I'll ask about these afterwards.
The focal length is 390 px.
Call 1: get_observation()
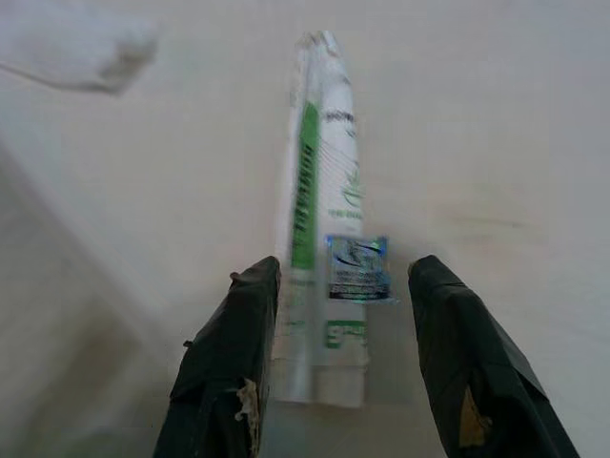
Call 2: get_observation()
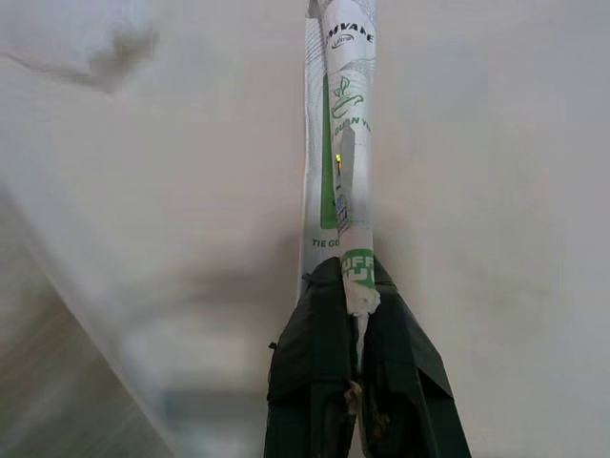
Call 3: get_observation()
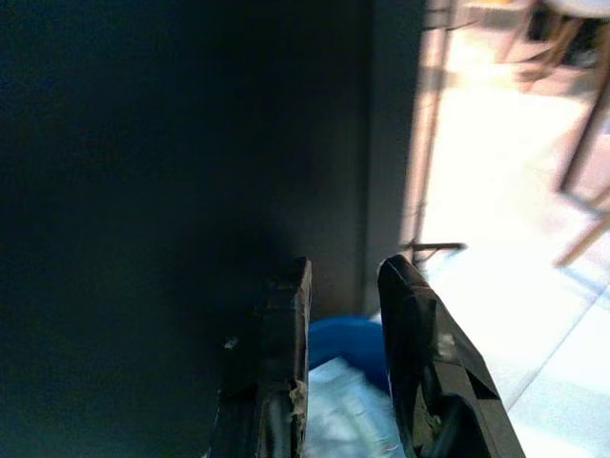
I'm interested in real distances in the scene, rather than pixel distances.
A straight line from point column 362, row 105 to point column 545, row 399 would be 686 millimeters long.
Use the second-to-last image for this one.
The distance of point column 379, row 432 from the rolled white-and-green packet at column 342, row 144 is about 72 millimeters.
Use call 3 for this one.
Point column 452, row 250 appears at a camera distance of 1126 millimeters.
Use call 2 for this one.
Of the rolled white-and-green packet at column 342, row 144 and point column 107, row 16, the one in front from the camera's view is the rolled white-and-green packet at column 342, row 144.
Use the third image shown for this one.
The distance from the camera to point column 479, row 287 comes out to 1015 millimeters.
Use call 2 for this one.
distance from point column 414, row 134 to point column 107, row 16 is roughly 138 millimeters
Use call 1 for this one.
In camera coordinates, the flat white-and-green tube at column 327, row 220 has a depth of 122 millimeters.
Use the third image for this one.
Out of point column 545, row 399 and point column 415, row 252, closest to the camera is point column 545, row 399.
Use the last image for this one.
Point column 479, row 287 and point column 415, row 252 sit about 188 millimeters from each other.
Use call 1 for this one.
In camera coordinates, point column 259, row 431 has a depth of 74 millimeters.
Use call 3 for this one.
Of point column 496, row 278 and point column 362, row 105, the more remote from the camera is point column 496, row 278.
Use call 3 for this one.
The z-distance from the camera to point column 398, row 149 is 737 millimeters.
